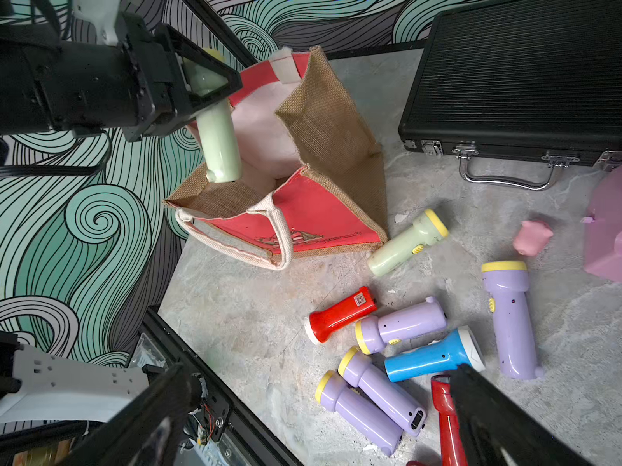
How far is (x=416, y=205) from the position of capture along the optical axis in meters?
0.426

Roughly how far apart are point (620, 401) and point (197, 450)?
63.1 cm

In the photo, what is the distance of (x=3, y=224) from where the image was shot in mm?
500

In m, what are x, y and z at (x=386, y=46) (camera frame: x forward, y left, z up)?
(0.567, -0.166, 0.380)

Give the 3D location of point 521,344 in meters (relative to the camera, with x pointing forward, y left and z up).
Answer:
(0.294, -0.239, -0.117)

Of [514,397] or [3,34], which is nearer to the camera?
[3,34]

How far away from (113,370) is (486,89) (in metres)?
0.683

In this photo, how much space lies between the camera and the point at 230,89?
0.270 m

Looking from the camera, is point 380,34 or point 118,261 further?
point 118,261

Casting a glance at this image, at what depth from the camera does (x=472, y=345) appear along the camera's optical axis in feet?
1.020

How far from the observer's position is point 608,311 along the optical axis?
285 millimetres

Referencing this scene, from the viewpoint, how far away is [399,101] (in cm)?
49.3

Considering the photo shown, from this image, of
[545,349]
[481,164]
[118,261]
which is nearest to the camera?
[545,349]

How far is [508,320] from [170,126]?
40.7cm

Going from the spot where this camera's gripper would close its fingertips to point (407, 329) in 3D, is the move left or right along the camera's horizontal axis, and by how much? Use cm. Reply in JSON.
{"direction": "right", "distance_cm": 13.3}

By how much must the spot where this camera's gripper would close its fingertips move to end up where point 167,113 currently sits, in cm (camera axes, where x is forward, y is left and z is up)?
(12.5, 12.3, 14.3)

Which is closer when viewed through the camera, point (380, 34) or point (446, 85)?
point (446, 85)

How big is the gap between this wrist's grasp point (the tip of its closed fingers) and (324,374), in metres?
0.373

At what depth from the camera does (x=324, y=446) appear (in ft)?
1.303

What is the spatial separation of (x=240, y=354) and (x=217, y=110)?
431mm

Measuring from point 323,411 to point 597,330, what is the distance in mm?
360

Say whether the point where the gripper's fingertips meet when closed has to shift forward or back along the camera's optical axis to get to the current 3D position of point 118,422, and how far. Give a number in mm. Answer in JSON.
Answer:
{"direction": "back", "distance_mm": 25}

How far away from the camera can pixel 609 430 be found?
0.264 meters

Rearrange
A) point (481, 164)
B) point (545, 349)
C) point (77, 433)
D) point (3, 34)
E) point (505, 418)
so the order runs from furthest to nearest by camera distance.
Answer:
point (77, 433) → point (481, 164) → point (545, 349) → point (3, 34) → point (505, 418)

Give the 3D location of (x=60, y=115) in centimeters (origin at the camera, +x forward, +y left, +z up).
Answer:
(19.0, 18.0, 7.9)

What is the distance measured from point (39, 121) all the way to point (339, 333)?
41.5 cm

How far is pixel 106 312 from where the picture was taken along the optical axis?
66.6cm
